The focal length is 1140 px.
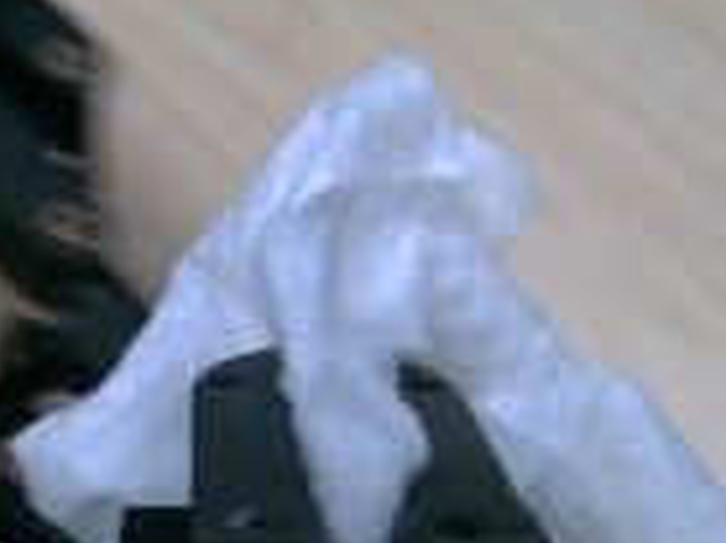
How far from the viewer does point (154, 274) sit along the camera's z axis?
0.220 meters

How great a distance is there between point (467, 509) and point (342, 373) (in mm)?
18

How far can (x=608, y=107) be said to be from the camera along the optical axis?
255 mm

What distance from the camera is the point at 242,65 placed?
26.1cm

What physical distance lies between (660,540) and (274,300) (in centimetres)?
3.8

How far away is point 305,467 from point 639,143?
187 millimetres

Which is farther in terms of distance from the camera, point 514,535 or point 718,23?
point 718,23

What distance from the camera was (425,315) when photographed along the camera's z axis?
0.094 metres

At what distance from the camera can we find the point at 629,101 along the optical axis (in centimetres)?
25.7

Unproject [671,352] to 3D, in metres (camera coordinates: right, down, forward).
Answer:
(0.055, 0.015, 0.213)

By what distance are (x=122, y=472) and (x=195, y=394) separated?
0.011m

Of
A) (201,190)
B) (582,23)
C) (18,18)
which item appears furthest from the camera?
(582,23)

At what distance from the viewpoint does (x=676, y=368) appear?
0.211 metres

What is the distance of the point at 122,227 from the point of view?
22.8 centimetres

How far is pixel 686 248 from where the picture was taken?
0.230 m

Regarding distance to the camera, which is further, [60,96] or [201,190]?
[201,190]

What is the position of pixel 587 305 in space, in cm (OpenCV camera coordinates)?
(4.1, 0.7, 22.0)

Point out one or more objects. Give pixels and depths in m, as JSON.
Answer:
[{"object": "wipe", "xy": [378, 305], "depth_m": 0.091}]
